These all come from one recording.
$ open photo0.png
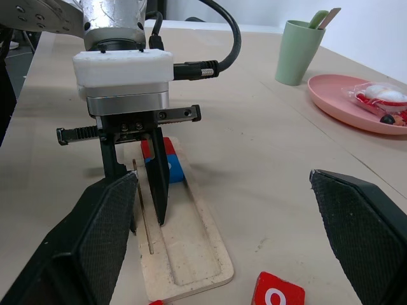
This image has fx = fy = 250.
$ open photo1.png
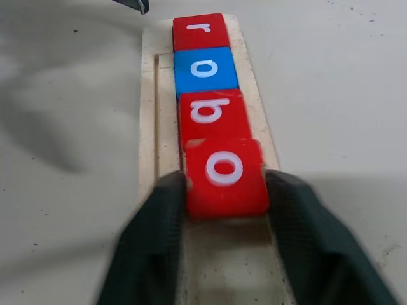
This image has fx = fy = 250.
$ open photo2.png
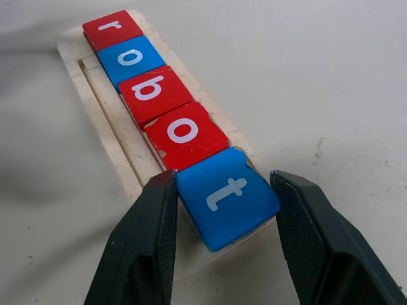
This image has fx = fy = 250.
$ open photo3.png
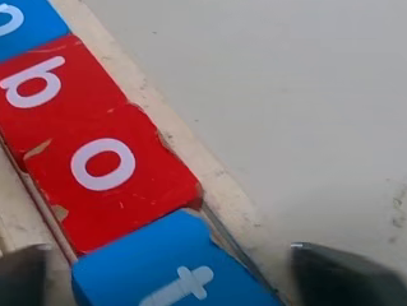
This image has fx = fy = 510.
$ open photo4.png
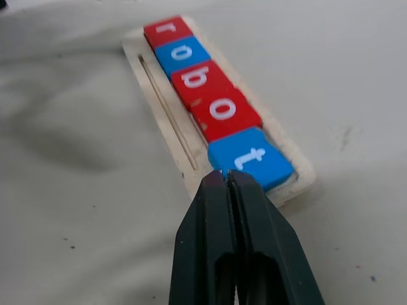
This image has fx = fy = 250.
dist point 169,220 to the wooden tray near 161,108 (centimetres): 7
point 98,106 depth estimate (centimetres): 17
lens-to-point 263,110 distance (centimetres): 15
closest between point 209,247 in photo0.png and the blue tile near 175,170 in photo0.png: point 209,247 in photo0.png
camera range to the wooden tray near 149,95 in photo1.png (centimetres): 14
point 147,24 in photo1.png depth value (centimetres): 17
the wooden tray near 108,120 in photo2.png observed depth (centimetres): 13
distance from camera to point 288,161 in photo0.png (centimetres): 28
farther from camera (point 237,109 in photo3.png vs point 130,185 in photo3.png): point 237,109 in photo3.png
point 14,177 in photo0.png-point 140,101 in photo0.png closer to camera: point 140,101 in photo0.png
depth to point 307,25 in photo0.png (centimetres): 47
